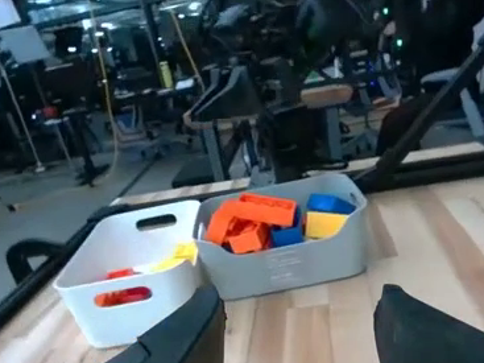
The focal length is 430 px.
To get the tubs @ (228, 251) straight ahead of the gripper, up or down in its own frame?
Down.

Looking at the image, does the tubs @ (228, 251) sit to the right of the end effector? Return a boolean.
False

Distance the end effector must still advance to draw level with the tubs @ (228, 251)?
34.1 centimeters.

